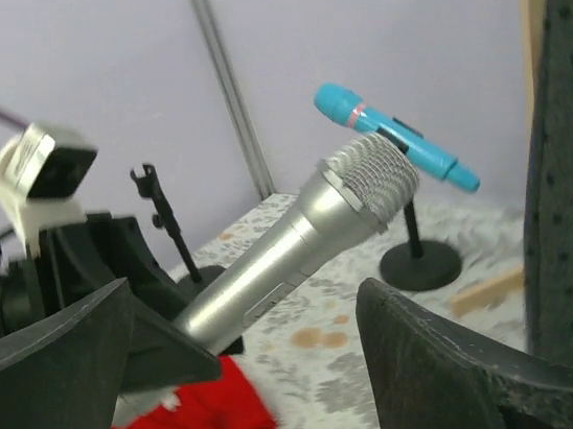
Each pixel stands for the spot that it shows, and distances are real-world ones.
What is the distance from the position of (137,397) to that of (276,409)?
29.3cm

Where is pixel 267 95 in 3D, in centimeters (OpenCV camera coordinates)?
(-4.3, -24.7, 95.4)

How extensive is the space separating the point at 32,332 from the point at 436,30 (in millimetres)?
717

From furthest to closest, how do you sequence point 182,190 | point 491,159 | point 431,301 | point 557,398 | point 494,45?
1. point 182,190
2. point 491,159
3. point 494,45
4. point 431,301
5. point 557,398

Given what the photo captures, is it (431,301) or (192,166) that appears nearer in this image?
(431,301)

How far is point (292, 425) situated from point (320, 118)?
59.3 cm

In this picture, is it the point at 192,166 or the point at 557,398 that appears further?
the point at 192,166

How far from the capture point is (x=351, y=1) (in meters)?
0.742

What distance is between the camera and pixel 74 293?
23.7cm

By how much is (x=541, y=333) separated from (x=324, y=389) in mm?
289

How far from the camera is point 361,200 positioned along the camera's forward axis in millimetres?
219

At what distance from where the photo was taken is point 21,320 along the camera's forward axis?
0.257 m

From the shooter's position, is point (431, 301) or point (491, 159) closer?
point (431, 301)

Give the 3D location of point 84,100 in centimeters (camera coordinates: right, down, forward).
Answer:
(-35.4, -19.9, 76.8)

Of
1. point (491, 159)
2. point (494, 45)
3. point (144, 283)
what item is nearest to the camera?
point (144, 283)

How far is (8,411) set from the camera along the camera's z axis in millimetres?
68

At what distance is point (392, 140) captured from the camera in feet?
1.847

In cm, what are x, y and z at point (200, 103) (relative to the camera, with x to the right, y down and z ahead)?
(-18.3, -23.2, 94.9)

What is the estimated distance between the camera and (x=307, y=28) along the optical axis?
2.679 ft

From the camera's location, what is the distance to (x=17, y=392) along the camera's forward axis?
2.80 inches

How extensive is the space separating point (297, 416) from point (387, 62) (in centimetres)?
56.1

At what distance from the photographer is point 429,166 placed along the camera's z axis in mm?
547

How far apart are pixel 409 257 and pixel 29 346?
619 mm
